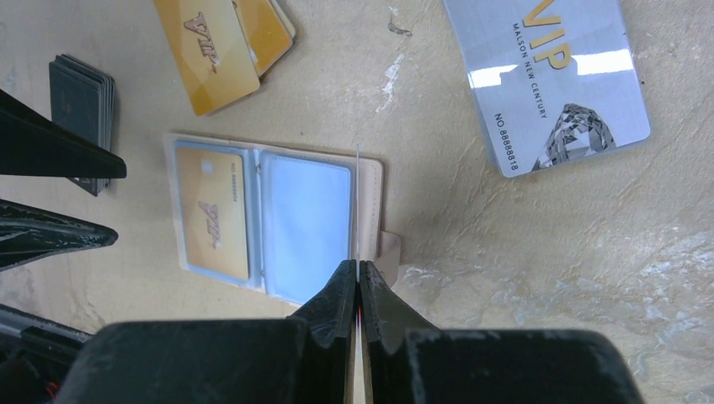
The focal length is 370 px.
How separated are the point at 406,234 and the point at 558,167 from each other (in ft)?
0.27

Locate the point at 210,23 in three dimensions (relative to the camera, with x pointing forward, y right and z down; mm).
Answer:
(202, -86, -102)

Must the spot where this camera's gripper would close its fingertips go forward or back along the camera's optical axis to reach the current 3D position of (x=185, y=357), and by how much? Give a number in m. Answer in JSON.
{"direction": "back", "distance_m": 0.117}

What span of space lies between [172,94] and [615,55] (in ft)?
0.81

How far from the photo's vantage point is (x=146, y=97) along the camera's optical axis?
25.1cm

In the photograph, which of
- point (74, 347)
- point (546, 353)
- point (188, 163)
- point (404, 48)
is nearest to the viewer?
point (546, 353)

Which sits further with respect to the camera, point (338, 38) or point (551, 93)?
point (338, 38)

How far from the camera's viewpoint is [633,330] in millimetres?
169

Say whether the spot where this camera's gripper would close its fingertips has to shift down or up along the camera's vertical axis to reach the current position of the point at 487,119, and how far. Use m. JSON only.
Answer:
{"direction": "up", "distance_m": 0.063}

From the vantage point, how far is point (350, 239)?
208mm

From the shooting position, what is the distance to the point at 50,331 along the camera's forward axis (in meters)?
0.41

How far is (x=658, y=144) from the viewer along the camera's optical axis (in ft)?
0.48

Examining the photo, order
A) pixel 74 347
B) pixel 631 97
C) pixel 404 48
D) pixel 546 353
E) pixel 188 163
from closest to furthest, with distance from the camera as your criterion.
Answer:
pixel 546 353, pixel 631 97, pixel 404 48, pixel 188 163, pixel 74 347

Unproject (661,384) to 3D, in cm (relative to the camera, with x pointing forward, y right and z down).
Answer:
(17.0, 14.0, 8.4)

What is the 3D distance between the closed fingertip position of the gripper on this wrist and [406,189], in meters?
0.06

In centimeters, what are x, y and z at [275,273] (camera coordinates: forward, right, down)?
(23.7, -5.7, 4.3)

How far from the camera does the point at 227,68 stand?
20.6 centimetres

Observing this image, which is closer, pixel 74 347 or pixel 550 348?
pixel 550 348

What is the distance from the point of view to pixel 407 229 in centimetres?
20.0

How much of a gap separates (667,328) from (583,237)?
5.5 cm

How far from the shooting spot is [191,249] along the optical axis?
0.26 m

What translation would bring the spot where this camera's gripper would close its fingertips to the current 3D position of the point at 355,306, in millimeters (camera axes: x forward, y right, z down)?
(-49, 0, 1)

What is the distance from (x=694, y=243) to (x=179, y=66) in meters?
0.28

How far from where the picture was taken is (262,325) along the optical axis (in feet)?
0.11

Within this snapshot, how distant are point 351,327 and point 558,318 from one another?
0.481 feet

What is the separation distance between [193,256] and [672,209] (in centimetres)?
27.7
